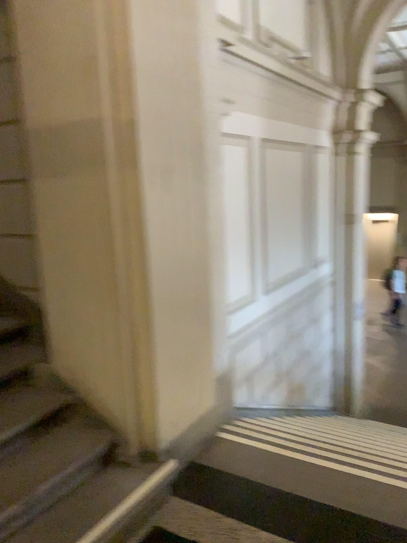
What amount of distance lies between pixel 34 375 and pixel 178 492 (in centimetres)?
99

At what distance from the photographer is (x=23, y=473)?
6.64 ft

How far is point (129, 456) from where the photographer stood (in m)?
2.29

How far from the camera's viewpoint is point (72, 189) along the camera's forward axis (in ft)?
7.09

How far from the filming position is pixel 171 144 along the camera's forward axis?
2209mm

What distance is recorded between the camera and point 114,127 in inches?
79.0

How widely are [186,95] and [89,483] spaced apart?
6.38 feet

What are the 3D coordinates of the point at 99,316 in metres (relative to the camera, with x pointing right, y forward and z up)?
(-0.51, 2.21, -0.22)

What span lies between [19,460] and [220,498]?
964 millimetres

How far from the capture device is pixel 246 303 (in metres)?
3.98

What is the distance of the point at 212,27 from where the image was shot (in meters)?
2.74

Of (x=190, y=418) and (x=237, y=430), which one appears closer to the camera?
(x=190, y=418)

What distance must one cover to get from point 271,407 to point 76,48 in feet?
12.5

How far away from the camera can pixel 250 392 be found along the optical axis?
4195 millimetres

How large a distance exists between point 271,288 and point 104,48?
300 centimetres

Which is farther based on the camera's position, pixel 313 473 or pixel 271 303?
pixel 271 303

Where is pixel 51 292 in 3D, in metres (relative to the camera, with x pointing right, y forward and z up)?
(-0.80, 2.37, -0.12)

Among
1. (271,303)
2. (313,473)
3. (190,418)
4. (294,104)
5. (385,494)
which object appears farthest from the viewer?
(294,104)

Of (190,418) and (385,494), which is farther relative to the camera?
(190,418)

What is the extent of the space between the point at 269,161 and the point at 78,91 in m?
2.54

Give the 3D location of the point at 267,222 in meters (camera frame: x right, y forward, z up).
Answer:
(0.59, 4.30, 0.45)

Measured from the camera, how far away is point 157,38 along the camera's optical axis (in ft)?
6.80

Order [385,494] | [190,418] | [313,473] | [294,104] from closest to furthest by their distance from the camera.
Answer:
[385,494] → [313,473] → [190,418] → [294,104]
